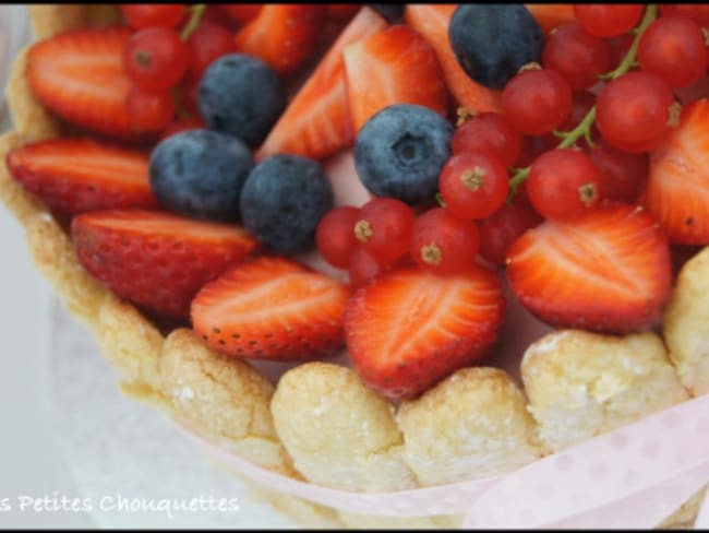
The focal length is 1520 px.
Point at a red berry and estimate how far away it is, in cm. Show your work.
Pixel: (635, 110)
Edge pixels: (605, 139), (665, 82)
Span in pixels = √((665 - 605)² + (139 - 82)²) = 83 px
True span ≈ 1.2 cm
Depth = focal length · true span / span in pixels = 1520 · 1.2 / 83 = 22.0 cm
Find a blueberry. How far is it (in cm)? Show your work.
Pixel: (200, 174)
Edge pixels: (148, 168), (245, 179)
Span in pixels = √((245 - 148)² + (179 - 168)²) = 98 px
True span ≈ 1.6 cm
Depth = focal length · true span / span in pixels = 1520 · 1.6 / 98 = 24.8 cm
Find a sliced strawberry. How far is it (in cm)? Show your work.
Pixel: (156, 256)
Edge pixels: (77, 249), (254, 249)
Span in pixels = 254 - 77 = 177 px
True span ≈ 2.8 cm
Depth = focal length · true span / span in pixels = 1520 · 2.8 / 177 = 24.0 cm
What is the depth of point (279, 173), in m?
0.239
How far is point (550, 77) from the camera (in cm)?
22.0
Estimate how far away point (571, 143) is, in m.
0.219
